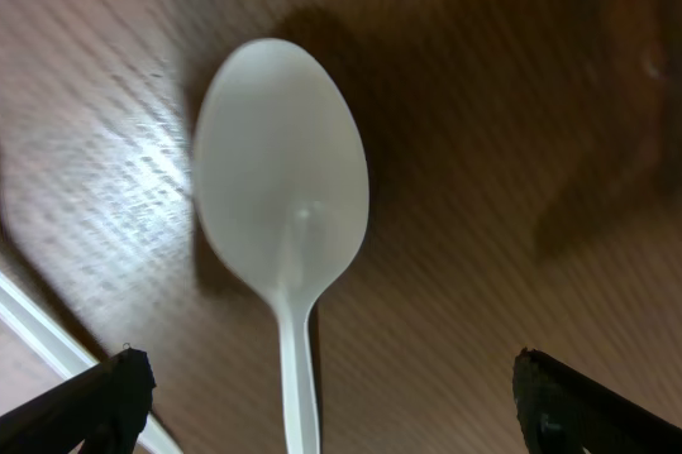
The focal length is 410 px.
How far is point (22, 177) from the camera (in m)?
0.10
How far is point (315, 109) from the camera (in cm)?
8.8
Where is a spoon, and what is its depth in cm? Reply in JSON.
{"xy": [281, 167], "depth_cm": 9.3}
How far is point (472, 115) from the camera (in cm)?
9.4
